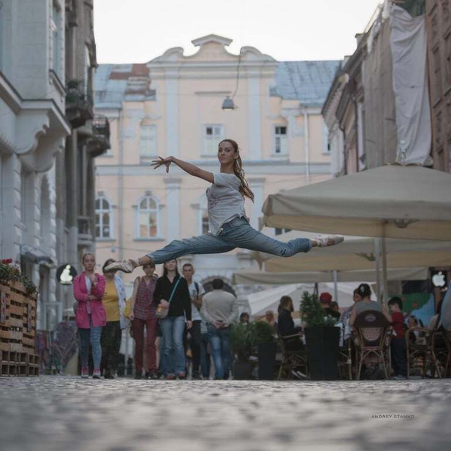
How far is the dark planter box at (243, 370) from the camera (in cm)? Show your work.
Edge pixels: (232, 370), (252, 370)
True size ≈ 31.2 cm
Size in pixels = 252 - 232 = 20 px
Focal length ≈ 1230 px
Depth = focal length * true size / size in pixels = 1230 * 31.2 / 20 = 1918.8 cm
